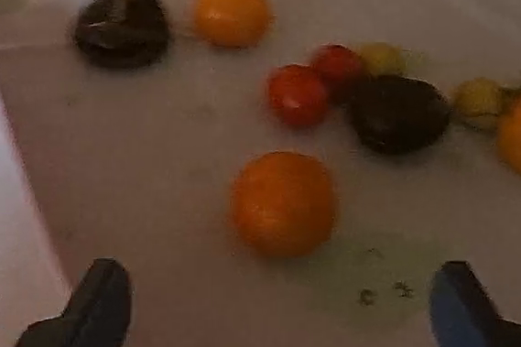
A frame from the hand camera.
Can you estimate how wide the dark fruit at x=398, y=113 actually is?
~4.4 centimeters
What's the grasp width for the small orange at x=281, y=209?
~3.7 centimeters
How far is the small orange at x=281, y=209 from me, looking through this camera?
~19.1 centimeters
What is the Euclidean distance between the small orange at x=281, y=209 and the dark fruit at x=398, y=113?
~7.7 centimeters
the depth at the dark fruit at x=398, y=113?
~23.9 centimeters
